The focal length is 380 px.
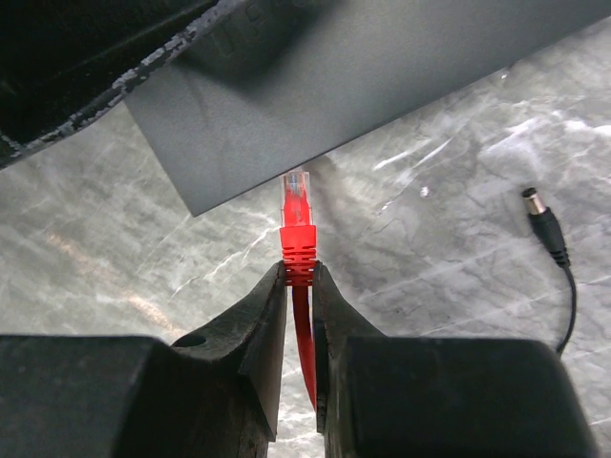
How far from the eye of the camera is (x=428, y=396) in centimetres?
3.2

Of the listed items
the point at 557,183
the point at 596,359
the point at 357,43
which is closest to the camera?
the point at 357,43

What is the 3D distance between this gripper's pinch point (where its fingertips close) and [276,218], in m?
0.034

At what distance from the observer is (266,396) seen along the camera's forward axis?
86 mm

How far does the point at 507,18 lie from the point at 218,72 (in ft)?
0.300

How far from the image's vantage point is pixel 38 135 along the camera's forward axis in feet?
0.224

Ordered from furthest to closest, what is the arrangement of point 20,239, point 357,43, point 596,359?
1. point 20,239
2. point 596,359
3. point 357,43

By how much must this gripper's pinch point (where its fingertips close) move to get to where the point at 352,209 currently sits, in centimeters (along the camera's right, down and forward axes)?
(2.3, -2.6, 1.4)

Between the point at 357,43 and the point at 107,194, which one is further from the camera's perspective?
the point at 107,194

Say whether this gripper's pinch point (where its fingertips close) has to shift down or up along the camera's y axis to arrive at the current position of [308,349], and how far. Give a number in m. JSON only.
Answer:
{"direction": "down", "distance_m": 0.029}

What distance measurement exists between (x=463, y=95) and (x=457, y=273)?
0.241ft

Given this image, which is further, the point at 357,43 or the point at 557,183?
the point at 557,183

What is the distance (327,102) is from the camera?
0.125 m

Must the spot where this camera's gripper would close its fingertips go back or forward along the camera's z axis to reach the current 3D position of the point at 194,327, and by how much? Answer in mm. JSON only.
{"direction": "forward", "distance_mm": 58}

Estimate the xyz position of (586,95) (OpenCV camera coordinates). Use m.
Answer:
(0.096, -0.046, 0.130)

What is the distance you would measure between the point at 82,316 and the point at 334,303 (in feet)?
0.626

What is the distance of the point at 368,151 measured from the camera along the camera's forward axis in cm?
15.2

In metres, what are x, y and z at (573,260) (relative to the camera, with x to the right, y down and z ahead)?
(0.106, 0.014, 0.151)

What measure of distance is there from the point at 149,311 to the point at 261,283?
0.119 meters

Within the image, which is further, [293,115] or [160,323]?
[160,323]

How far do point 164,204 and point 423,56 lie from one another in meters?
0.132

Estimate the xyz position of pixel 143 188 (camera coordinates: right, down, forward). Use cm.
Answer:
(-8.2, -1.9, 18.1)

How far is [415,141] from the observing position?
5.80 inches

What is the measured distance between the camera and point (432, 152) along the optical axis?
14.7 cm

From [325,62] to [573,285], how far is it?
5.20 inches

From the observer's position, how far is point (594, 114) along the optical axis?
131mm

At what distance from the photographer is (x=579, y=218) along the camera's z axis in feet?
0.475
